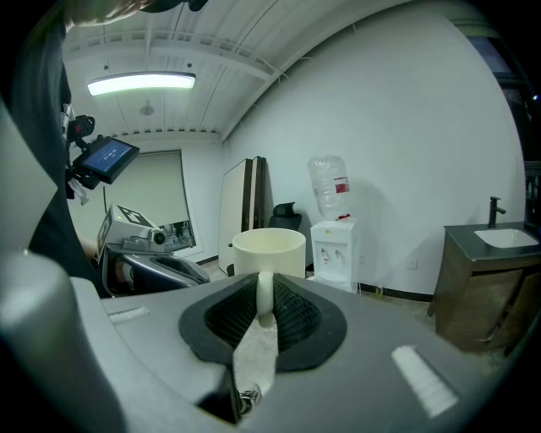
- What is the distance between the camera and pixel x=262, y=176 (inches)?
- ~72 inches
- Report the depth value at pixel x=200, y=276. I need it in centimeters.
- ~11 centimeters
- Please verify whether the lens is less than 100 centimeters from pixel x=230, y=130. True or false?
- False
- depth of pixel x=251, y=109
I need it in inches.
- ~78 inches
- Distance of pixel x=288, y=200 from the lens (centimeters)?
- ~165 centimeters
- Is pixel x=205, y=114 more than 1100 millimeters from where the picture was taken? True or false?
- True
